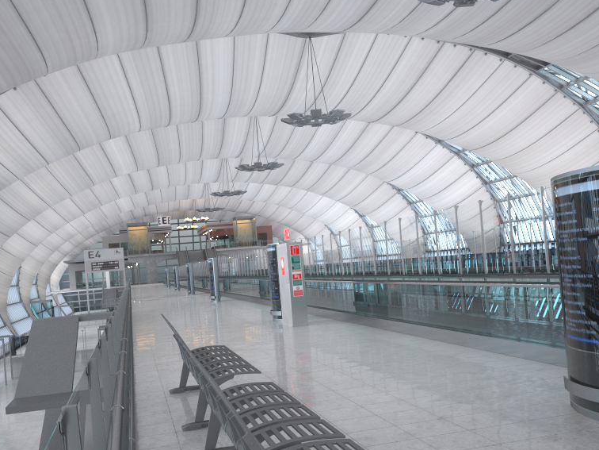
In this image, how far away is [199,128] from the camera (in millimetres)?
59724

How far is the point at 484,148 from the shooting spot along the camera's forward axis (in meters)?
52.0

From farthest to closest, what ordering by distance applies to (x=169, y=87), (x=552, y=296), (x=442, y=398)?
(x=169, y=87) → (x=552, y=296) → (x=442, y=398)

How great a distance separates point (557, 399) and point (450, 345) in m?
4.03

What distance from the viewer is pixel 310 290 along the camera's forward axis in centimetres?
1850

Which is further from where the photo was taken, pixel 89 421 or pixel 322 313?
pixel 322 313

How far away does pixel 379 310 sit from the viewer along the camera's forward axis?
13.4 meters

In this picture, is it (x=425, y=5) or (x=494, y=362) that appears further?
(x=425, y=5)

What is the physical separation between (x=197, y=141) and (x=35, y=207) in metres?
14.7

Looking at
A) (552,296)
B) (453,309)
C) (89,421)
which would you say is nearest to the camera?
(89,421)

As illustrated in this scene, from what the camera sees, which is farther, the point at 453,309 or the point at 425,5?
the point at 425,5

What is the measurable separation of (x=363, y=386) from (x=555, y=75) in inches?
1642

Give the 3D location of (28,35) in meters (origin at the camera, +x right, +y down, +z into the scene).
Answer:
(-9.39, -6.57, 25.06)

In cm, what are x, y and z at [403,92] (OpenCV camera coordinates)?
(687, -871, 4628)

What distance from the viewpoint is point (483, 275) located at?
38.8ft

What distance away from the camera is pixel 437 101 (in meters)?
47.3

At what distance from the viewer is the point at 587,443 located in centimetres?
458

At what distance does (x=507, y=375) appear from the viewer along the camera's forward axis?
7.29 meters

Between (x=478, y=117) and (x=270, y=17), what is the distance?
22877 mm

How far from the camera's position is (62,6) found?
24518 mm

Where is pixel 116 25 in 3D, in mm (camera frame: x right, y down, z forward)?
(-6872, -7459, 26935)

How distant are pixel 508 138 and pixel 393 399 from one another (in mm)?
45968

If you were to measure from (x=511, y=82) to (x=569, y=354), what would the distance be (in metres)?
42.6
